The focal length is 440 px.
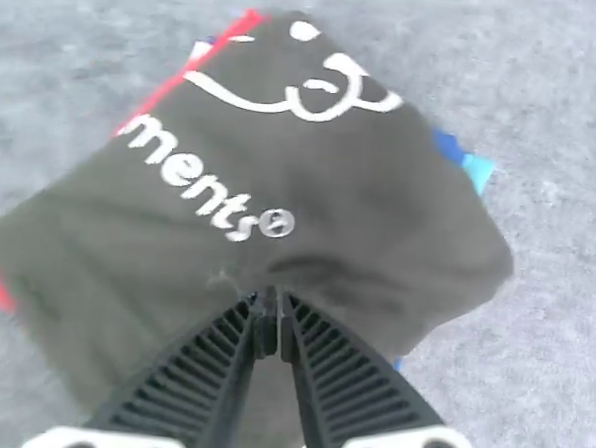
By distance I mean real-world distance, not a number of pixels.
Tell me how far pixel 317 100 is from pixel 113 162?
0.09 meters

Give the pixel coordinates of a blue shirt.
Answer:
(467, 163)

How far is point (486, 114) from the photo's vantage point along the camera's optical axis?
12.09 inches

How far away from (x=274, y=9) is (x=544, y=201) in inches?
9.07

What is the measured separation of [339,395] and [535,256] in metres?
0.28

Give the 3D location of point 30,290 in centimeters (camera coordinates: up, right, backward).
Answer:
(-2.5, -9.9, -16.8)

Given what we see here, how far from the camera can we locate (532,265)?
31.9 cm

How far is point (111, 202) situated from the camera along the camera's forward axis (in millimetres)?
175

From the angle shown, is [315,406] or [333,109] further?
[333,109]

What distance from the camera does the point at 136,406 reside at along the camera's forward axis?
0.276 feet

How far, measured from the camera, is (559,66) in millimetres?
331

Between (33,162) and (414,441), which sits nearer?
(414,441)

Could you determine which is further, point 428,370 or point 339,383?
point 428,370

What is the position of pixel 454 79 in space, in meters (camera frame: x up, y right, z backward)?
(0.097, 0.105, -0.298)

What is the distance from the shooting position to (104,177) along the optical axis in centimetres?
17.6

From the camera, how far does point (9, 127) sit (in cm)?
21.3

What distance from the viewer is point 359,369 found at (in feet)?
0.31

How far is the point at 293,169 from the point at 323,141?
0.02m
